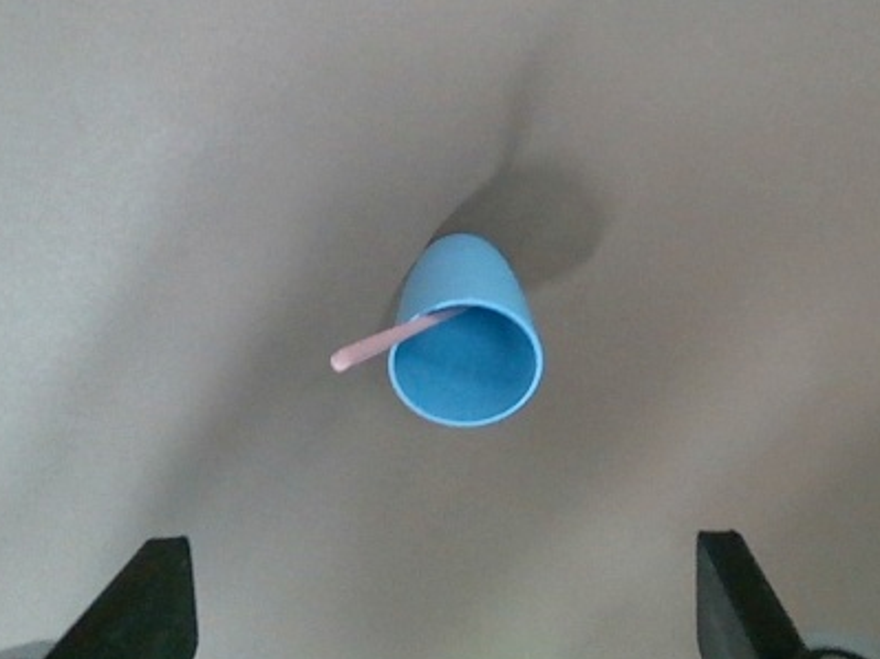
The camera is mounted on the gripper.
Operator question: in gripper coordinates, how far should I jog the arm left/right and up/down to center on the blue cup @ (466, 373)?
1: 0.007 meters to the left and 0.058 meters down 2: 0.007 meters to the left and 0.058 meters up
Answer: 1
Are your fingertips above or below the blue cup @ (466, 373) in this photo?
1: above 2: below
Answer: 2
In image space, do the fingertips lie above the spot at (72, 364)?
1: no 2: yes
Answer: 1
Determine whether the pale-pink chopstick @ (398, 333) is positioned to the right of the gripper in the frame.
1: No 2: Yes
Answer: 1
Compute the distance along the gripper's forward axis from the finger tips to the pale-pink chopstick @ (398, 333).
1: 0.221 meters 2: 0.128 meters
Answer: 1
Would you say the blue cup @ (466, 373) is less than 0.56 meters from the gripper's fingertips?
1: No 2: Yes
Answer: 2
